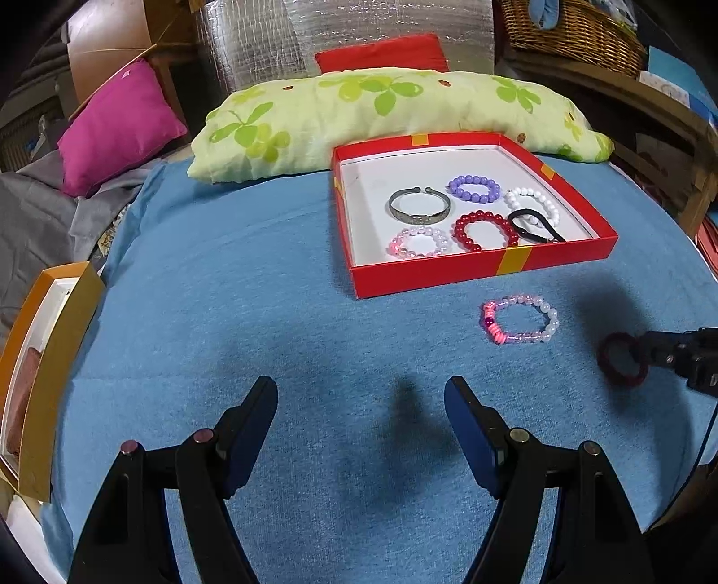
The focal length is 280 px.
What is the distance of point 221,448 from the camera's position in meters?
0.07

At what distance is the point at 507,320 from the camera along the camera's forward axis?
0.17 m

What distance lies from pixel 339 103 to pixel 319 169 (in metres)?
0.10

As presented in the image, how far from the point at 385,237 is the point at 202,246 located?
22.1 cm

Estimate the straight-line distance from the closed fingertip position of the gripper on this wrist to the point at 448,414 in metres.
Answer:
0.05

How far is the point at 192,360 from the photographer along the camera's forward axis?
190 millimetres

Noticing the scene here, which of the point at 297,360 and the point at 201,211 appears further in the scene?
the point at 201,211

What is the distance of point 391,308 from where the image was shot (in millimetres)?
196

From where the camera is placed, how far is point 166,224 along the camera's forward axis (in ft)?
1.22

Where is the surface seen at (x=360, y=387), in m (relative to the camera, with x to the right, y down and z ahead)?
(0.001, 0.048, 0.163)

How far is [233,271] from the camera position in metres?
0.25

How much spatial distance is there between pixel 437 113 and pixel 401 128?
5.9cm

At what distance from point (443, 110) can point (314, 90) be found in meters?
0.19

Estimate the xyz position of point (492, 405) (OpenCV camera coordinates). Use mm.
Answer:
(79, 57, 142)

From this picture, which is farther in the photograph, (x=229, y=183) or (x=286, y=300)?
(x=229, y=183)

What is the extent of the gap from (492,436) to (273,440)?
0.416ft

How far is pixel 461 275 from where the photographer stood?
0.639 ft

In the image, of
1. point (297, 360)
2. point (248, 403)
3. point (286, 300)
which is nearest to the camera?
point (248, 403)

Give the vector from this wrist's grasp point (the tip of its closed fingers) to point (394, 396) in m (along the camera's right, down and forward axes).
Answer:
(0.021, 0.017, 0.025)

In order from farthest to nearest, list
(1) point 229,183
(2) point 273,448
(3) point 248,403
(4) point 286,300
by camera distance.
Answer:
1. (1) point 229,183
2. (4) point 286,300
3. (2) point 273,448
4. (3) point 248,403

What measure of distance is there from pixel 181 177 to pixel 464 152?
0.51 metres

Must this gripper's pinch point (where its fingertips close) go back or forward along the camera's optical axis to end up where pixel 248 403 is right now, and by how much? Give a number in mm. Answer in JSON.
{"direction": "back", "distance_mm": 40}

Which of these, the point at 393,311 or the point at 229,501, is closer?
the point at 229,501

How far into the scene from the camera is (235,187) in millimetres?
395

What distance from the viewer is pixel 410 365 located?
167 millimetres

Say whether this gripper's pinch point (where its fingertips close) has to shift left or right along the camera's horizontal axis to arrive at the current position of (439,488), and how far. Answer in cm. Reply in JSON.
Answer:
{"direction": "right", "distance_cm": 4.4}

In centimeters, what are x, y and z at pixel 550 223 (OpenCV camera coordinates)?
(19.4, -8.6, 21.9)
